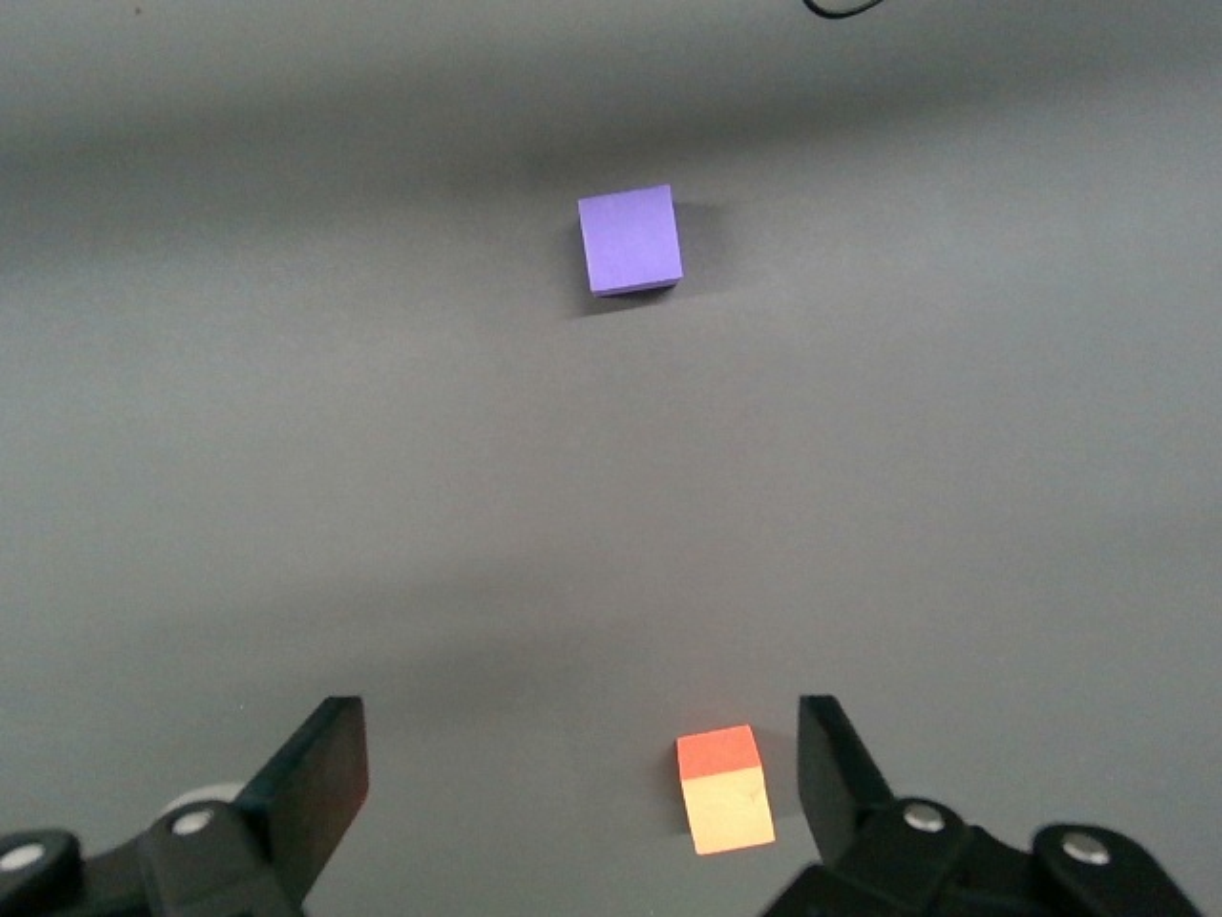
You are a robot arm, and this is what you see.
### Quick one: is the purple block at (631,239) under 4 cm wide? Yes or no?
no

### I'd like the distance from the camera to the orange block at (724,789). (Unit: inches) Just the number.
21.2

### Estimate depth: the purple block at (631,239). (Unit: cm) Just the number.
47.9

